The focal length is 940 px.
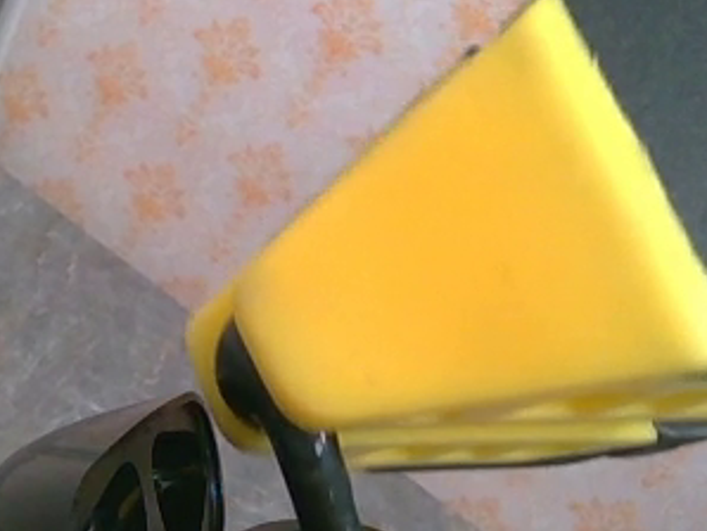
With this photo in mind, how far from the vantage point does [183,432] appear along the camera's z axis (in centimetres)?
9.3

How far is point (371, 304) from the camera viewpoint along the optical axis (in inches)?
3.23

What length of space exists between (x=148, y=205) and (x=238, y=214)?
81 millimetres

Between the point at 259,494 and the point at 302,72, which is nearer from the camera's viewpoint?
the point at 259,494

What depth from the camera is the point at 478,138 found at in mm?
81

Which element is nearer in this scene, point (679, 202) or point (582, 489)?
point (679, 202)

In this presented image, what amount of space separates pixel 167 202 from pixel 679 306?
687mm

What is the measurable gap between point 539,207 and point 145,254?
698 mm

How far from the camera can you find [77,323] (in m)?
0.584

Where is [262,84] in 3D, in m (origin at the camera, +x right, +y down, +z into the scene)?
(-0.068, -0.131, 0.698)

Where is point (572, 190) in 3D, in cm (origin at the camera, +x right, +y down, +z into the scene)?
(1.8, -0.6, 8.0)

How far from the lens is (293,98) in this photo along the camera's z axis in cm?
69.3

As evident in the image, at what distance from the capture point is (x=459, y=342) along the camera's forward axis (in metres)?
0.081

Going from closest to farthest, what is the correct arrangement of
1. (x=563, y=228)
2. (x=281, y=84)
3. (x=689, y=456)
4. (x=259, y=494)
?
(x=563, y=228) < (x=259, y=494) < (x=689, y=456) < (x=281, y=84)

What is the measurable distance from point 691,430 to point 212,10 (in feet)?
2.051

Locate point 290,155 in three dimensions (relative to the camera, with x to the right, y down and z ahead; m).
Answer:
(-0.048, -0.080, 0.701)

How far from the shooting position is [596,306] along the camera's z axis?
79 millimetres

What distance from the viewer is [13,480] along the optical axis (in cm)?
7.2

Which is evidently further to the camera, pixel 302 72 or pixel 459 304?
pixel 302 72

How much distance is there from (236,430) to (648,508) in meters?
0.631

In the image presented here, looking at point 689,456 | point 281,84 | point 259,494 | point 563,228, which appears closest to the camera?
point 563,228

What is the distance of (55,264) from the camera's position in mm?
630
